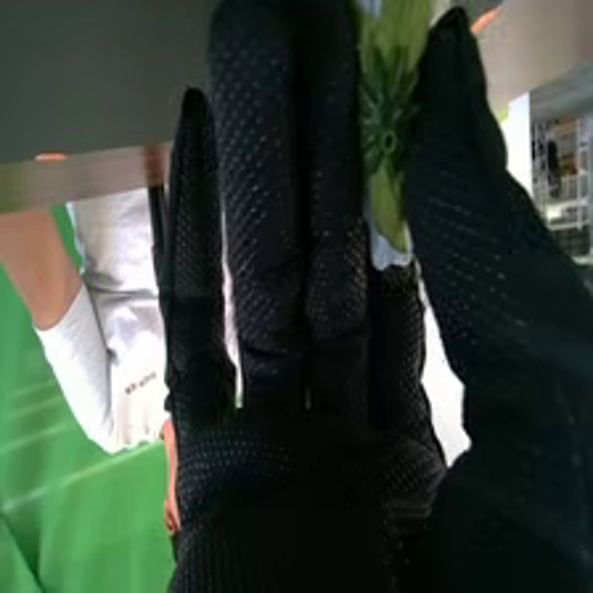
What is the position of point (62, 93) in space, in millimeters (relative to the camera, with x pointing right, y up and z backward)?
(-125, 60, -157)

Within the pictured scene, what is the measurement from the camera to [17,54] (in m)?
0.128

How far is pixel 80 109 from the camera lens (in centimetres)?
17.3

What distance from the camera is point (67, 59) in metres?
0.136

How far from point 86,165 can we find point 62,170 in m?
0.021

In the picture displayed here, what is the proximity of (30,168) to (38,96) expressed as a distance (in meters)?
0.105

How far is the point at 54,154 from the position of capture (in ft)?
0.715

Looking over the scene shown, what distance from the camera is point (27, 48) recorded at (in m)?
0.127

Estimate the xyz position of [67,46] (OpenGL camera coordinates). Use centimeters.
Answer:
(-10.1, 6.1, -12.9)

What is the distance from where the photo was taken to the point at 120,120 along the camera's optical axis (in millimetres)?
191

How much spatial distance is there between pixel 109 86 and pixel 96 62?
18 millimetres

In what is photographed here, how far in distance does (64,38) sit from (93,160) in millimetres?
132

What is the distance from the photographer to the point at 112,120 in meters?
0.189

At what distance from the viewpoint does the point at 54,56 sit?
13.3 cm

